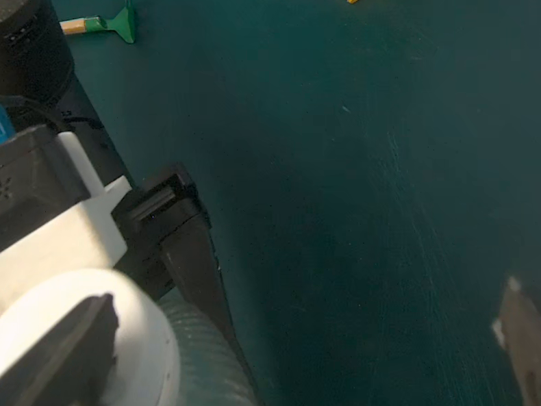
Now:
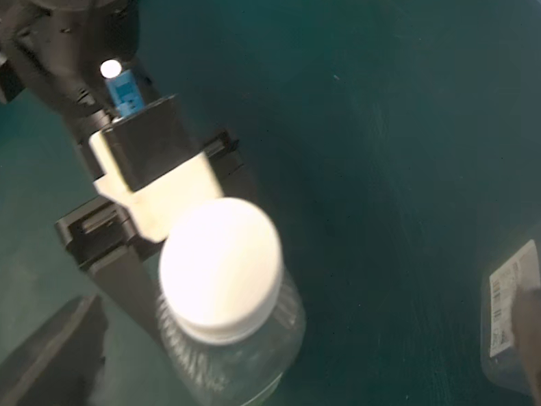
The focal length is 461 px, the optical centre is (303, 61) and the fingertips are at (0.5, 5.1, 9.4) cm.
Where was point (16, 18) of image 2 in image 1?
out of view
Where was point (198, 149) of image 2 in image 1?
[77, 200]
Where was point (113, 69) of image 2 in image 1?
out of view
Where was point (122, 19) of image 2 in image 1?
[23, 47]
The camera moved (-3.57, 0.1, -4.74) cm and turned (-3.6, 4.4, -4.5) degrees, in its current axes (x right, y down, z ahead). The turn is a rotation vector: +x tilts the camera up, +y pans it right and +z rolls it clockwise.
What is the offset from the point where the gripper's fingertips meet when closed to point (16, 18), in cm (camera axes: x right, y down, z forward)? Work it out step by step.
Same point in image 1: out of view, so can't triangulate
Estimated depth ≈ 21.8 cm
Right of the camera = (x − centre x) × depth ÷ focal length = (16 − 303) × 21.8 ÷ 461 = -13.6 cm
Down from the camera = (y − centre y) × depth ÷ focal length = (18 − 61) × 21.8 ÷ 461 = -2.0 cm
Offset = (right, down, depth) − fingertips = (-13.6, -2.0, 21.8) − (0.5, 5.1, 9.4) = (-14.1, -7.1, 12.4) cm
Between the fingers? no
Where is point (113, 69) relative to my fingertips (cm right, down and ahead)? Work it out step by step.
Same point in image 1: out of view, so can't triangulate
Estimated depth ≈ 18.8 cm
Right of the camera = (x − centre x) × depth ÷ focal length = (113 − 303) × 18.8 ÷ 461 = -7.7 cm
Down from the camera = (y − centre y) × depth ÷ focal length = (69 − 61) × 18.8 ÷ 461 = 0.3 cm
Offset = (right, down, depth) − fingertips = (-7.7, 0.3, 18.8) − (0.5, 5.1, 9.4) = (-8.2, -4.8, 9.4) cm
Between the fingers? no
